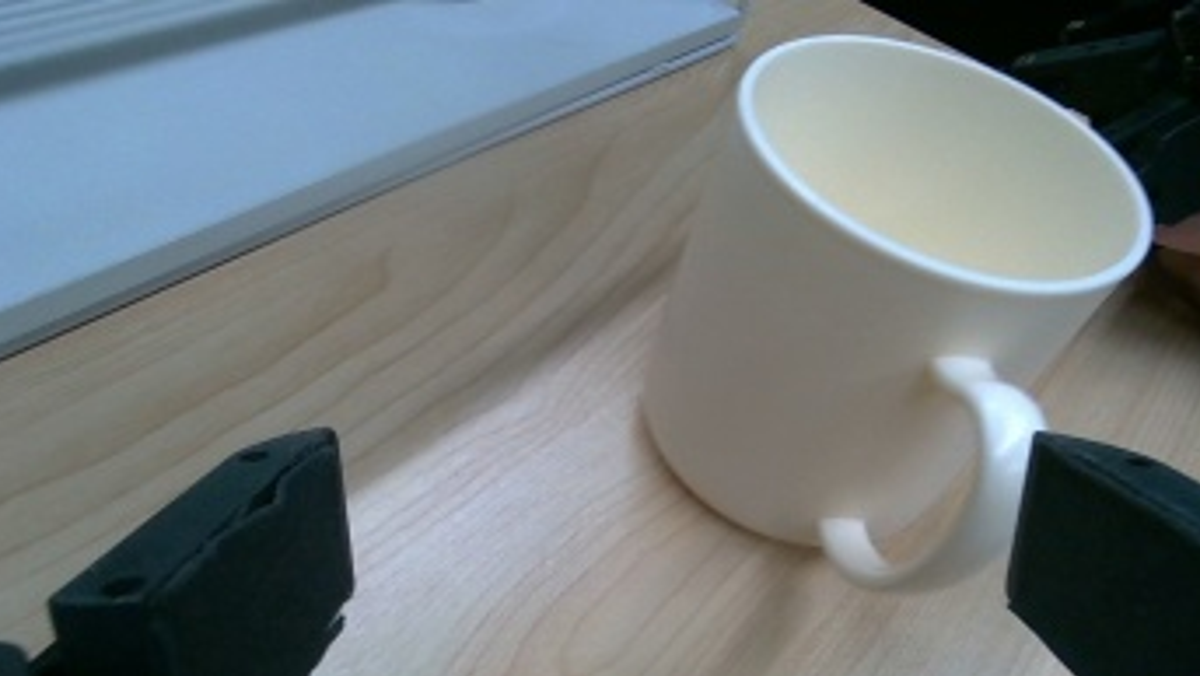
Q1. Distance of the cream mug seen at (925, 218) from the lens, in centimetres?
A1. 18.8 cm

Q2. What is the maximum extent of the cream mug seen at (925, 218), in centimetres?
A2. 11.4 cm

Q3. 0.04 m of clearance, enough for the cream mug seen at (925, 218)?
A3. Nope

